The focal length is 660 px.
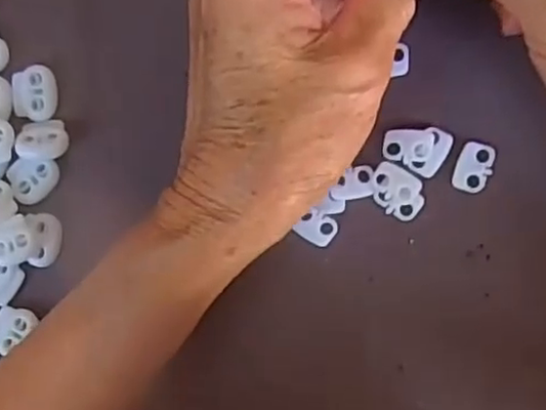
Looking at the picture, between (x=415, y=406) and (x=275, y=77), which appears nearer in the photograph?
(x=275, y=77)

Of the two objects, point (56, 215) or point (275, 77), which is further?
point (56, 215)

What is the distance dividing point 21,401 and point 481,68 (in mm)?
215

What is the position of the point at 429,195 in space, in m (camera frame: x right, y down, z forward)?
(0.059, -0.002, 0.276)

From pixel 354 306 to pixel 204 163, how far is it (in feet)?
0.317

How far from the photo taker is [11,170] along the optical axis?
270 millimetres

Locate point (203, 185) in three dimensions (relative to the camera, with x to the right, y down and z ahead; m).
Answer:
(-0.024, -0.006, 0.217)

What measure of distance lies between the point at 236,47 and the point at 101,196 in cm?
10.4

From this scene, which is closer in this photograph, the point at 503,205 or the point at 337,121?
the point at 337,121

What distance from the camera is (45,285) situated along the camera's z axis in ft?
0.897

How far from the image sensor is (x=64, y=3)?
0.272m

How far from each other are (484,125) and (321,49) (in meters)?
0.092

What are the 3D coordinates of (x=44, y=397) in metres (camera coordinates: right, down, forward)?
(-0.081, 0.068, 0.219)

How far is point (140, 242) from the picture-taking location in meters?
0.221

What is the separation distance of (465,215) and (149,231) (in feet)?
0.419

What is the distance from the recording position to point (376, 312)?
10.85 inches

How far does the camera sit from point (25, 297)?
0.271m

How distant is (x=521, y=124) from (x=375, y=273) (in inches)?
3.02

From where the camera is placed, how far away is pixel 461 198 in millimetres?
276

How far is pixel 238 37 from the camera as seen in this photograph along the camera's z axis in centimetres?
20.7

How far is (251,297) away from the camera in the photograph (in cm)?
26.5
